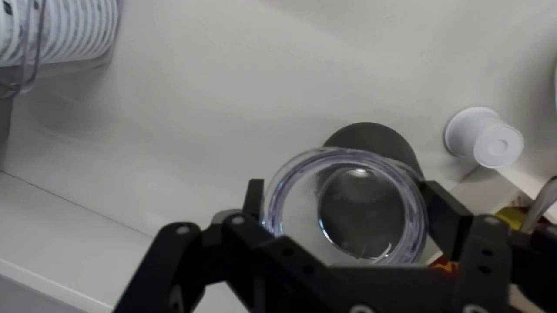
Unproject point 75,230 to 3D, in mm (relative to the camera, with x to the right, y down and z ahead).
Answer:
(-238, 85, 371)

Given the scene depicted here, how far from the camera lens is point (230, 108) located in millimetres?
325

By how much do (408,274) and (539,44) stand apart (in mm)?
284

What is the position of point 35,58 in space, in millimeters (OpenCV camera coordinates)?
(-176, -72, 230)

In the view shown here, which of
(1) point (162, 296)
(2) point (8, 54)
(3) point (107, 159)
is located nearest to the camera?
(1) point (162, 296)

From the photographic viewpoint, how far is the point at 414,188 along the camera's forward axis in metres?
0.160

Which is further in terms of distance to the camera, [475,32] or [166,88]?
[166,88]

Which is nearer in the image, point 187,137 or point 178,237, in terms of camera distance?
point 178,237

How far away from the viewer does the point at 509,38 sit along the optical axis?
27.0 centimetres

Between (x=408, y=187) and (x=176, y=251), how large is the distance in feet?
0.374

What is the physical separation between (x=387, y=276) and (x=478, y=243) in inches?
1.20

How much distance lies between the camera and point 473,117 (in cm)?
28.3

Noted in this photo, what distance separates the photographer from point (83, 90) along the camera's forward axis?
340 mm

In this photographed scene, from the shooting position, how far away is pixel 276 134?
329mm

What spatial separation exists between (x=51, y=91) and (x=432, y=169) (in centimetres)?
41.0

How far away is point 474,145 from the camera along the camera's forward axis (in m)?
0.261

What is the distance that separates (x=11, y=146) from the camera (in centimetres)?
38.0
